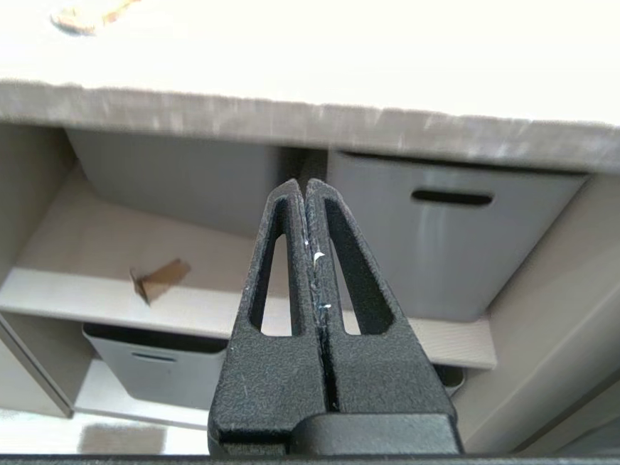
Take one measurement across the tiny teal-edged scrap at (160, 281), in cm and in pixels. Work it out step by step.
Physical span ≈ 7.8 cm
Endpoints: (133, 288), (185, 276)
Span in pixels = √((185 − 133)² + (288 − 276)²) = 53 px
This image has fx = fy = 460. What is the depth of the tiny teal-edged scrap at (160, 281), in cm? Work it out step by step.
Distance = focal length × physical span / span in pixels = 460 × 7.8 / 53 = 67.7 cm
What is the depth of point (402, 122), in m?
0.294
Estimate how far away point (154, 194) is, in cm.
72.8
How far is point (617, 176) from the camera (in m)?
0.407
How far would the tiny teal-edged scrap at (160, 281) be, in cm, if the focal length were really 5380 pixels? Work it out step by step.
Distance = focal length × physical span / span in pixels = 5380 × 7.8 / 53 = 791.8 cm
